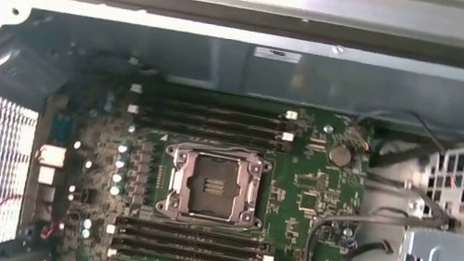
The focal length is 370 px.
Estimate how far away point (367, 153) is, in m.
0.350
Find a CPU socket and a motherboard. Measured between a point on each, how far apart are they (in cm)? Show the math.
CPU socket: pixel (215, 180), depth ≈ 35.2 cm
Motherboard: pixel (195, 189), depth ≈ 35.1 cm
Gap in the image plane ≈ 2.1 cm
Depth gap = 35.2 - 35.1 = 0.1 cm
Total distance = √(gap in the image plane² + depth gap²) = √(2.1² + 0.1²) = 2.1 cm
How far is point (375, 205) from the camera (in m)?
0.364
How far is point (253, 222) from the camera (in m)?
0.350
